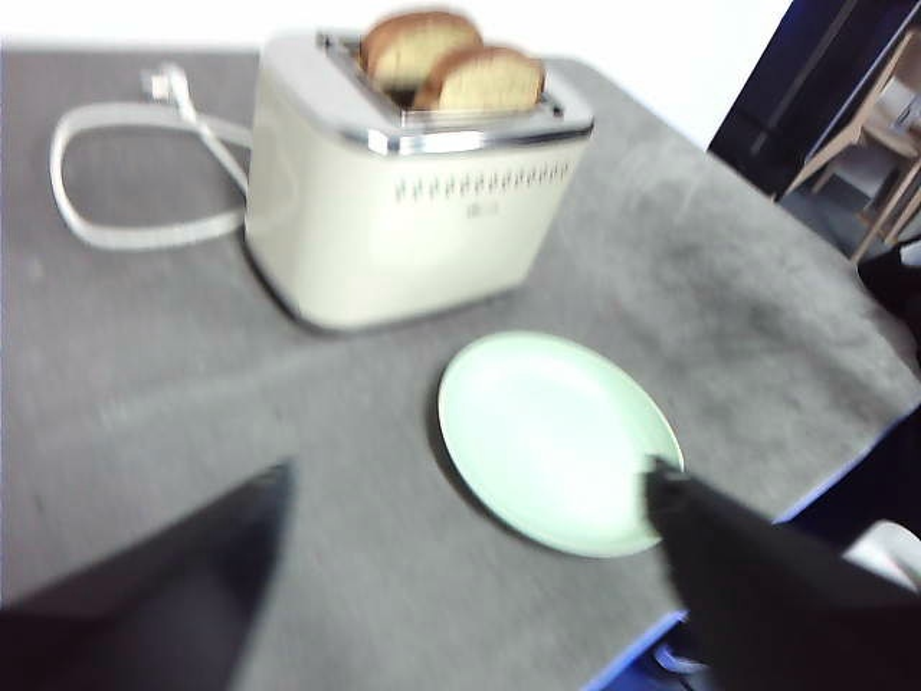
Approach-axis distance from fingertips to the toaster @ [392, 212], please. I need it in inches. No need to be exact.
About 13 inches along the axis.

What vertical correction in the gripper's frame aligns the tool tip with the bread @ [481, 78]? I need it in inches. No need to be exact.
You'd move 3 inches up.

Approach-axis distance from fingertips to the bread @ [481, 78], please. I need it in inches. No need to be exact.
About 14 inches along the axis.

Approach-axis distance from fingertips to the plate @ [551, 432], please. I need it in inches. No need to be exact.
About 14 inches along the axis.

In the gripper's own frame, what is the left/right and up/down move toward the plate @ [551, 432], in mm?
Move 65 millimetres right and 176 millimetres down.

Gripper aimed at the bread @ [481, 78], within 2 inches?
nope

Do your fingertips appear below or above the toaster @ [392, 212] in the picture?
The fingertips appear below the toaster @ [392, 212] in the picture.

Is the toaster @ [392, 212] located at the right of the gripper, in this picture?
nope

